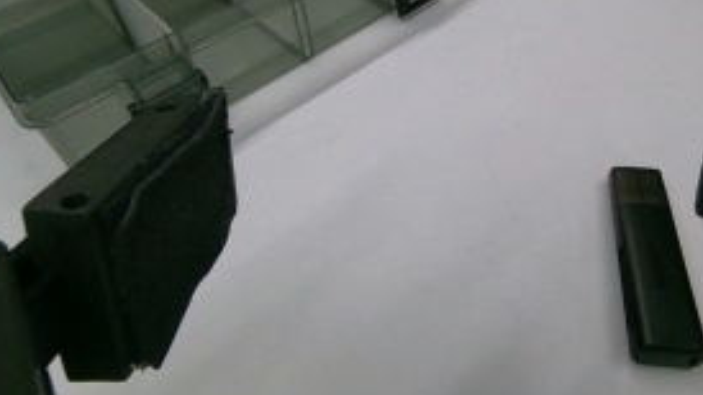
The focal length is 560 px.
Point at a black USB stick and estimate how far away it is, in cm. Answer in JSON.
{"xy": [668, 342], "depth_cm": 13.7}
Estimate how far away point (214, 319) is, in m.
0.156
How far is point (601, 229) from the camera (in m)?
0.172
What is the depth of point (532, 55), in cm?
23.5
